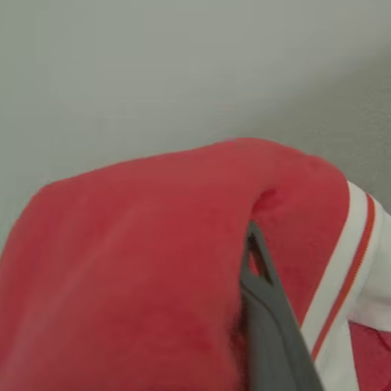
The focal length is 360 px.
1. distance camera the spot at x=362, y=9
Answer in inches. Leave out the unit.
18.4
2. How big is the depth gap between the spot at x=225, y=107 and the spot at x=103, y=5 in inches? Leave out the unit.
4.7
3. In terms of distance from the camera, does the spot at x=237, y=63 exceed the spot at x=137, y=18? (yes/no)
yes
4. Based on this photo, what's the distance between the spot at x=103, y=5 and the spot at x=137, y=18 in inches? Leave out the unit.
1.3
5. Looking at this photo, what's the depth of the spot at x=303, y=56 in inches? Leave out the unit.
18.6
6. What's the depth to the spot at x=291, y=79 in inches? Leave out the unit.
19.2
